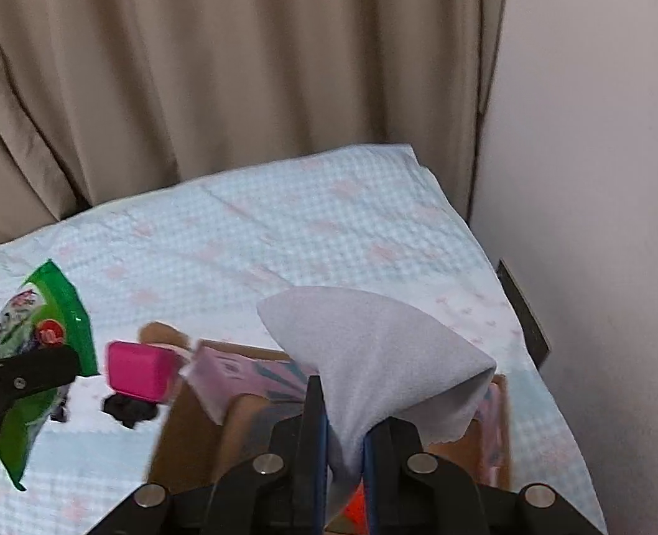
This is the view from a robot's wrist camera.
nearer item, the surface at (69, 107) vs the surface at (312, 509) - the surface at (312, 509)
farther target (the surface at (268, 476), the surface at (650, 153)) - the surface at (650, 153)
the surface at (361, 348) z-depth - 117mm
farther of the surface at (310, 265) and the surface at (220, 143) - the surface at (220, 143)
